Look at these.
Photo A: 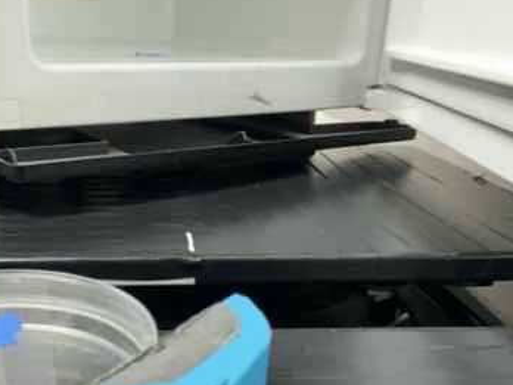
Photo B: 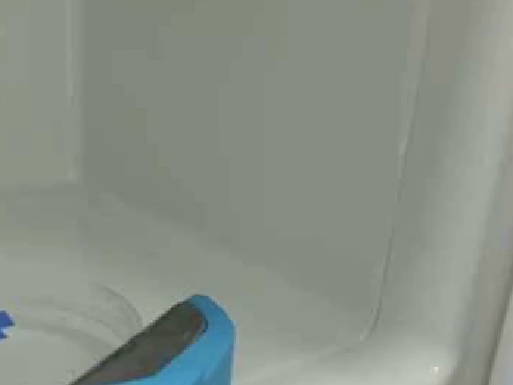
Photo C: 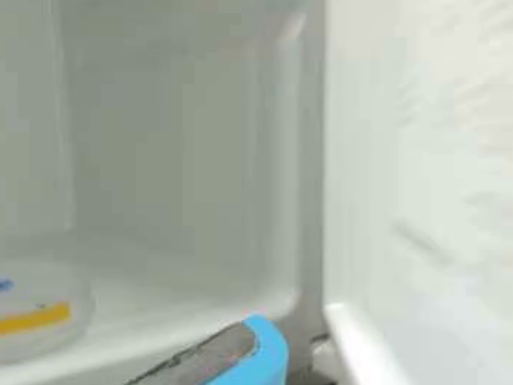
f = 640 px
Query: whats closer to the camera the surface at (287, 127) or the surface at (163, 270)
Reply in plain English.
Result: The surface at (287, 127) sits closer.
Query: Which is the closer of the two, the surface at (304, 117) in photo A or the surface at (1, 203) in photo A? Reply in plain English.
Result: the surface at (1, 203) in photo A
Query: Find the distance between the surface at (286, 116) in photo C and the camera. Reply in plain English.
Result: Maybe 31.6 centimeters.
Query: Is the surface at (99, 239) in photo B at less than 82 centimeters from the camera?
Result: Yes.
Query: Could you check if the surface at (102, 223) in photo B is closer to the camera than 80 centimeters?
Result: Yes.
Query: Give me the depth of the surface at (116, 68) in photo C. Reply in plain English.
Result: Roughly 45.0 centimeters from the viewpoint.
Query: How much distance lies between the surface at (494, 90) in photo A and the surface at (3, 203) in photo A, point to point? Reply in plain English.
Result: approx 26.4 centimeters
